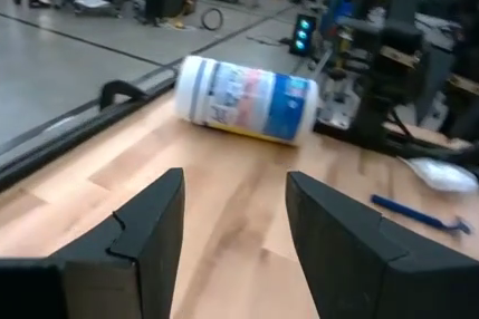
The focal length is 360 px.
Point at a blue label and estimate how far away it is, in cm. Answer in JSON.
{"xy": [290, 89], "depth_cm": 53.6}
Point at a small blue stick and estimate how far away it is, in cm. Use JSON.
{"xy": [384, 202], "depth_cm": 47.9}
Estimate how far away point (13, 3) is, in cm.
410.8
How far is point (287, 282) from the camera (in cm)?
34.6
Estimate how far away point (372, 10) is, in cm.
79.2
